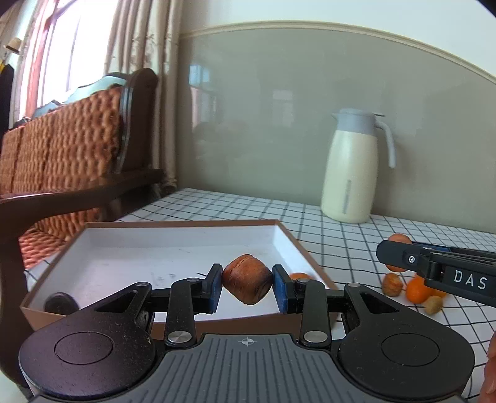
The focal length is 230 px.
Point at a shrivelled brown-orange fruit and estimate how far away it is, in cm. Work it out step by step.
Pixel: (247, 277)
Edge pixels: (233, 294), (262, 262)
Apparent size = √((262 − 233)² + (294 − 262)²) = 43 px
Physical size ≈ 2.7 cm
Depth = focal length × physical size / apparent size = 230 × 2.7 / 43 = 14.4 cm
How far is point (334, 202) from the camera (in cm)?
52.5
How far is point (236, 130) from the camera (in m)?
0.673
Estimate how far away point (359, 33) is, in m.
0.471
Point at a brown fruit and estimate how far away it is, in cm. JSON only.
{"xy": [391, 281], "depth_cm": 26.6}
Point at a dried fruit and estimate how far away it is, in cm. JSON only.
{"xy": [433, 305], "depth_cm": 21.2}
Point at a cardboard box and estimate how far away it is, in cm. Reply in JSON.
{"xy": [109, 256], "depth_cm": 31.3}
